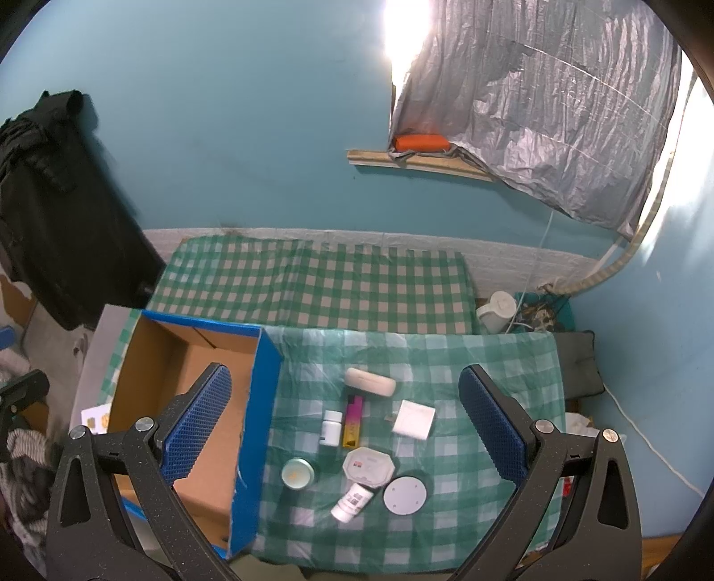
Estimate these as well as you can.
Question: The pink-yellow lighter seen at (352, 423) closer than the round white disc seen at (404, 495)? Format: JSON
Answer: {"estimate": false}

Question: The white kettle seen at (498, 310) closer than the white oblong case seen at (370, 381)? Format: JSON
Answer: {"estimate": false}

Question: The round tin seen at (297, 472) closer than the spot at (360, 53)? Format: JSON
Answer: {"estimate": true}

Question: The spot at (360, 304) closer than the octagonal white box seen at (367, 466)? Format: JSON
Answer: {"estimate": false}

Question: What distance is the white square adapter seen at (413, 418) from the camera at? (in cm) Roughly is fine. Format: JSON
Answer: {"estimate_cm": 34}

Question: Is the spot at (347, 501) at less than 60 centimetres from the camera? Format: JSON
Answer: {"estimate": true}

